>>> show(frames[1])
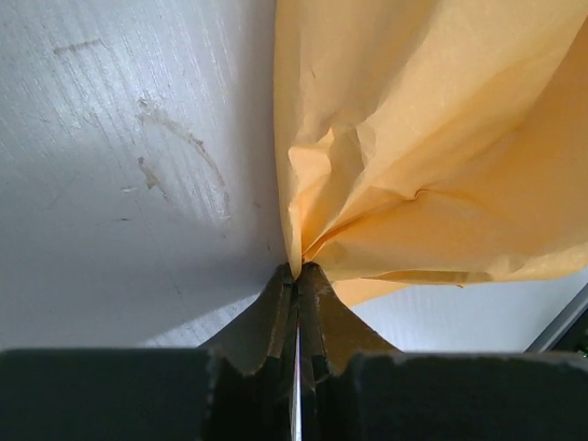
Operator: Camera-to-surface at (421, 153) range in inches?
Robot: About 5.6 inches
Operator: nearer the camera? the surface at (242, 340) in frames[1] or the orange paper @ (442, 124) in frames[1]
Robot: The surface at (242, 340) in frames[1]
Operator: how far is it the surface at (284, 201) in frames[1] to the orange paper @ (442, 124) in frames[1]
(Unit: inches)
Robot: About 2.2 inches
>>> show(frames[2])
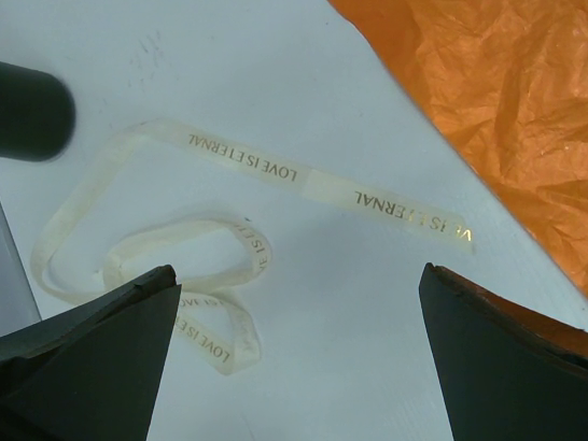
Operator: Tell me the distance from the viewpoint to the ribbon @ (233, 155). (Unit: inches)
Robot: About 15.2 inches
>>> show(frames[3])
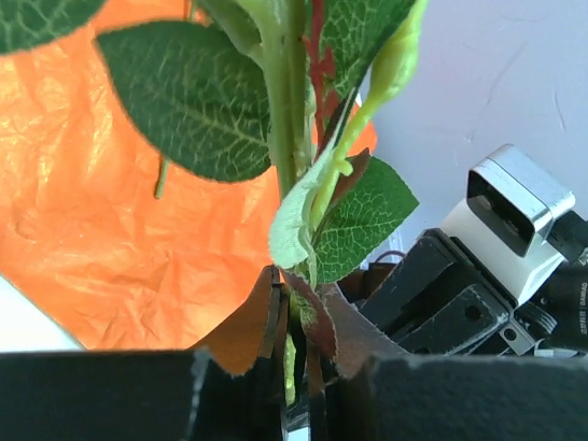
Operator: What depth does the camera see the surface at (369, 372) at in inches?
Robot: About 1.4 inches
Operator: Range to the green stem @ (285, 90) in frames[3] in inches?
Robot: About 3.4 inches
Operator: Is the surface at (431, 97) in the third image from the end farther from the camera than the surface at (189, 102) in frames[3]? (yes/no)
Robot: Yes
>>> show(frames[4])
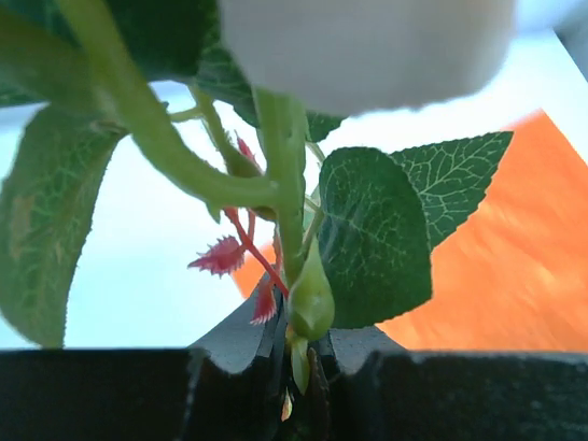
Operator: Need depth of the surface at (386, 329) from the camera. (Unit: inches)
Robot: About 19.2 inches
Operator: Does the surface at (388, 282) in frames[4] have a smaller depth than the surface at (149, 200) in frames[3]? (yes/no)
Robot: Yes
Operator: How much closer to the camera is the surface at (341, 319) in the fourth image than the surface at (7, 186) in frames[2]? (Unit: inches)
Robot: 16.0 inches
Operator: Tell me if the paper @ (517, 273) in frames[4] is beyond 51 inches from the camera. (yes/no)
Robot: No
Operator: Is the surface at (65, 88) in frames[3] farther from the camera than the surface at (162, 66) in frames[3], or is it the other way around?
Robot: The surface at (65, 88) in frames[3]
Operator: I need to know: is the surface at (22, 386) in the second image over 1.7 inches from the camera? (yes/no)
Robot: Yes
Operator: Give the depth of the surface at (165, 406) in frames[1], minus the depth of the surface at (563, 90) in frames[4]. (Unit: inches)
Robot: -25.5 inches
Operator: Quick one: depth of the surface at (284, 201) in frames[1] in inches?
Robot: About 5.0 inches
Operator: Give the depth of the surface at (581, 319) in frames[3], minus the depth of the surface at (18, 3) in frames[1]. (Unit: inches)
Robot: 5.9 inches
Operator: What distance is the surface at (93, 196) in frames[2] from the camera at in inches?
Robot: About 17.7 inches
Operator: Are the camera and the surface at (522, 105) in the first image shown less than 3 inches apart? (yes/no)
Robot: No
